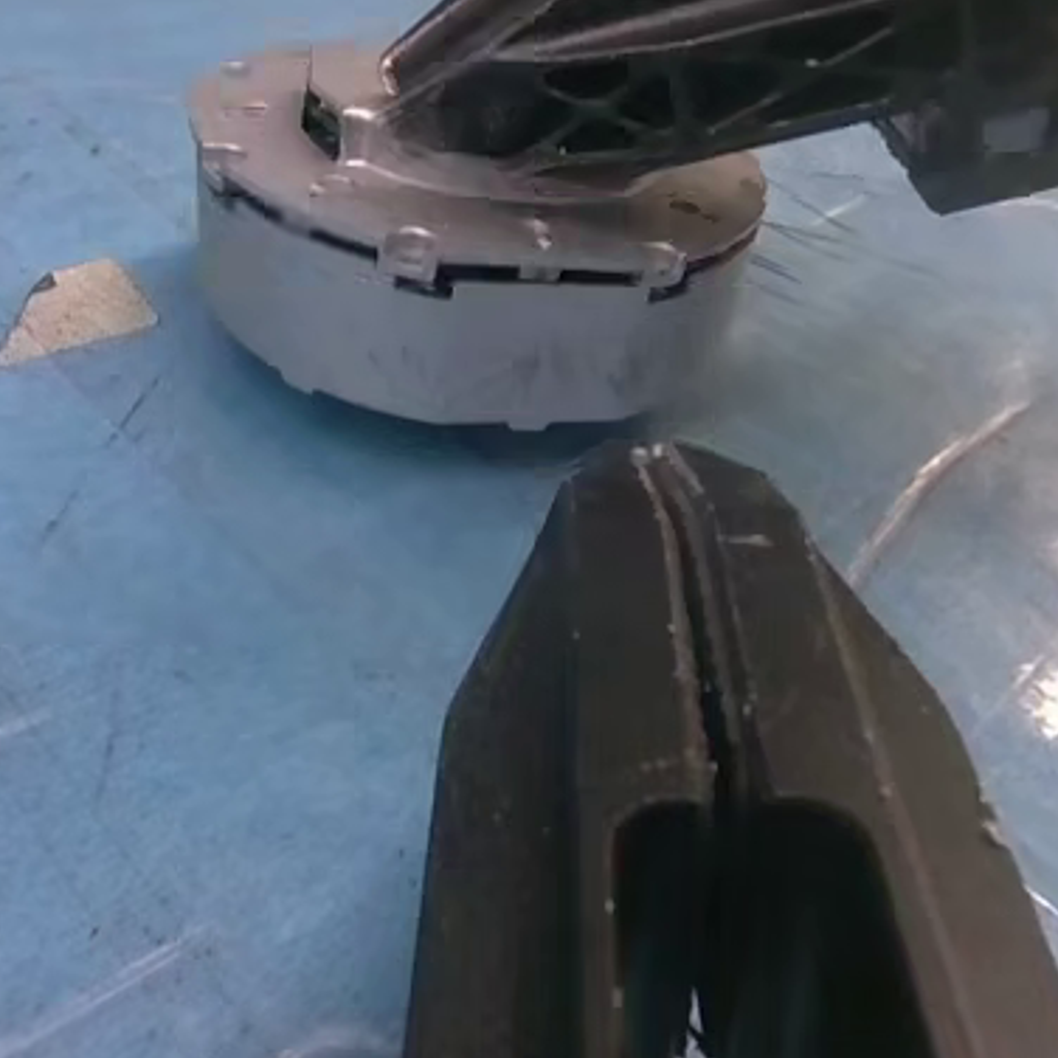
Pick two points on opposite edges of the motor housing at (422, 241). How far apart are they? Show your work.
Physical size ≈ 7.9 cm
Endpoints: (197, 177), (724, 329)
Apparent size = sqrt((724 - 197)^2 + (329 - 177)^2) = 548 px
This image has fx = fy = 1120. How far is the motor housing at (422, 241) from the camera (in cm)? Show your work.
Distance from the camera = focal length * physical size / apparent size = 1120 * 7.9 / 548 = 16.1 cm
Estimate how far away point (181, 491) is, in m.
0.156
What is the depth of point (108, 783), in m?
0.117
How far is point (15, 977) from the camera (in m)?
0.100
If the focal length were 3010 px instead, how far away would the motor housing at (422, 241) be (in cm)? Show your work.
Distance from the camera = focal length * physical size / apparent size = 3010 * 7.9 / 548 = 43.4 cm
